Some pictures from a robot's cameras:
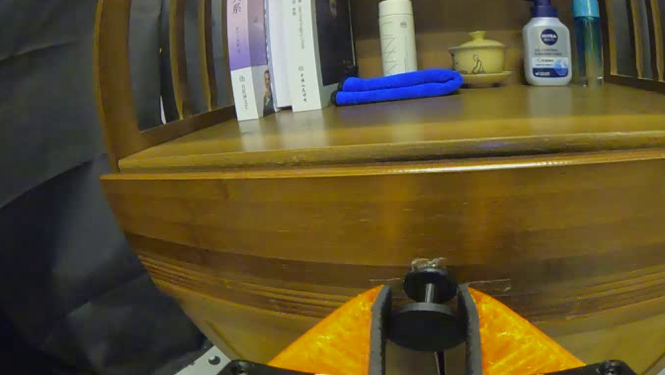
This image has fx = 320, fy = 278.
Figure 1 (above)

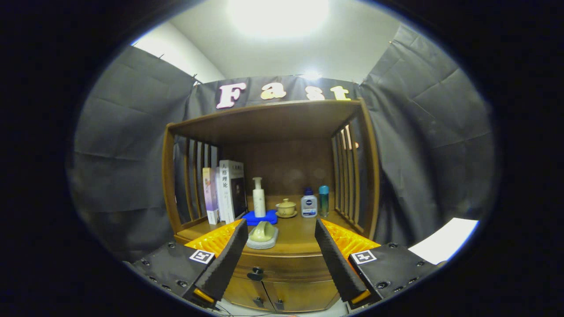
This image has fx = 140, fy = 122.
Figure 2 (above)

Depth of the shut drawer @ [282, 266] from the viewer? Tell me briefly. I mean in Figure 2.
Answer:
That's 25.3 cm.
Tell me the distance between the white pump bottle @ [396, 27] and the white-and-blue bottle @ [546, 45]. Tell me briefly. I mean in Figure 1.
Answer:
~19.0 cm
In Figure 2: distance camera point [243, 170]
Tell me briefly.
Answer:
That's 65.2 cm.
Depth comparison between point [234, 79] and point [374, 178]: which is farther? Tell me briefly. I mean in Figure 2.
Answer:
Point [234, 79], it's more distant.
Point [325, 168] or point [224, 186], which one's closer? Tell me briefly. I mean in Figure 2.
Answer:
It's point [224, 186].
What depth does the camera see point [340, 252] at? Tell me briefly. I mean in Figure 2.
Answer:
7.5 cm or so.
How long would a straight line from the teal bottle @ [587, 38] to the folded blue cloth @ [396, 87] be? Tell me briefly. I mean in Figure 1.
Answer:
I get 26.2 cm.
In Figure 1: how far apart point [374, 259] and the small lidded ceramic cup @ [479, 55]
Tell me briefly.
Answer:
Estimated: 31.4 cm.
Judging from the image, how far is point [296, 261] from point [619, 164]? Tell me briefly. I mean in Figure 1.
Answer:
About 18.4 cm apart.
